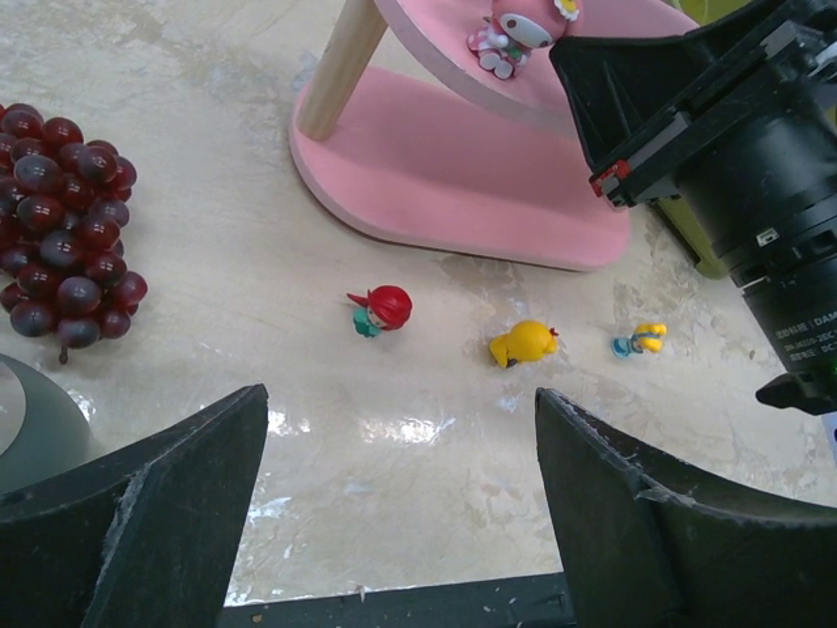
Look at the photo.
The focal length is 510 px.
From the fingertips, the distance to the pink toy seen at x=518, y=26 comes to 211 mm.
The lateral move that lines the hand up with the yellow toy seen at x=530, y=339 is 96 mm right.
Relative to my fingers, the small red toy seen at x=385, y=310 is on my left.
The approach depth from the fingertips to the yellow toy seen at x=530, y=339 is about 189 mm.
